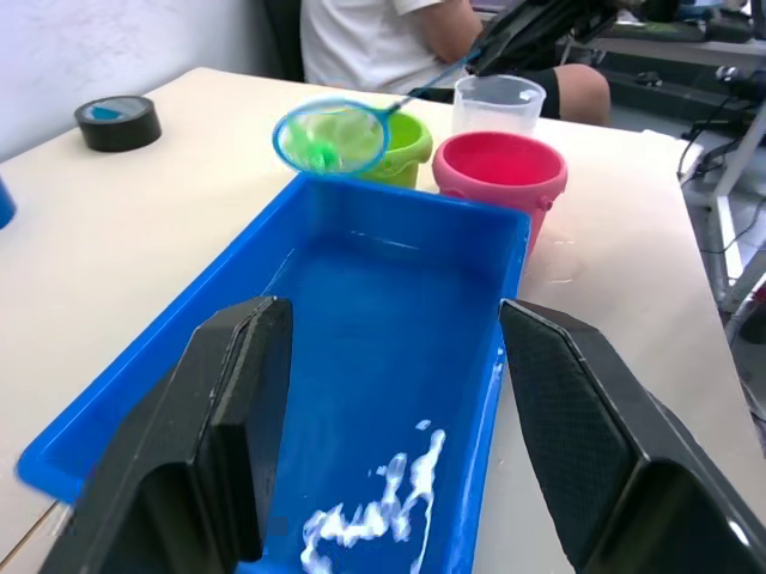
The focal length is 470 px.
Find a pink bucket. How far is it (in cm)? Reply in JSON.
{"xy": [509, 170], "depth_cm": 39.9}
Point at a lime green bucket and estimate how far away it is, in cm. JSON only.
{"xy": [411, 146], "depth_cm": 39.1}
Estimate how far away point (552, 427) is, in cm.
7.3
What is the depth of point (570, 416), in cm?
6.8
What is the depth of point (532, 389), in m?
0.083
